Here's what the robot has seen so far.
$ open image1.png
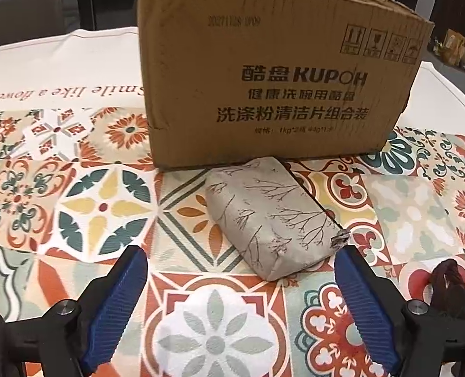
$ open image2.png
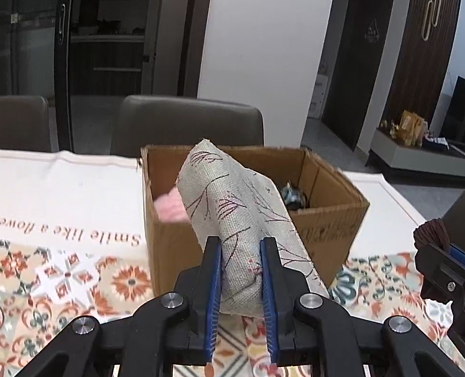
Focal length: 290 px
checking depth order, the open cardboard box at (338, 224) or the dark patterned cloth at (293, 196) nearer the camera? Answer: The open cardboard box.
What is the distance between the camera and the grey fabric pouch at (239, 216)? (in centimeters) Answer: Roughly 12 cm.
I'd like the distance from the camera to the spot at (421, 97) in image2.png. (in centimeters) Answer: Roughly 227 cm.
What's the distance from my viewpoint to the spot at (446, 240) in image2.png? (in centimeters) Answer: Roughly 15 cm.
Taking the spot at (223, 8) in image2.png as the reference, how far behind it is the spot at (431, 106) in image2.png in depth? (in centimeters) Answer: Roughly 119 cm.
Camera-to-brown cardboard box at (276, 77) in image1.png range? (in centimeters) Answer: Roughly 19 cm.
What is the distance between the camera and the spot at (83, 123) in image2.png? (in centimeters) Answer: Roughly 248 cm.
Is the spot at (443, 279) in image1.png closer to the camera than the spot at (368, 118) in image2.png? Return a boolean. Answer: True
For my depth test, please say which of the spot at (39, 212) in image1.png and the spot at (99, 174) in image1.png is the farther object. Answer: The spot at (99, 174) in image1.png.
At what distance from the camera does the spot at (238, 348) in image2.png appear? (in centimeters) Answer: Roughly 29 cm.
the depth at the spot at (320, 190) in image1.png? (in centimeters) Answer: Roughly 25 cm.
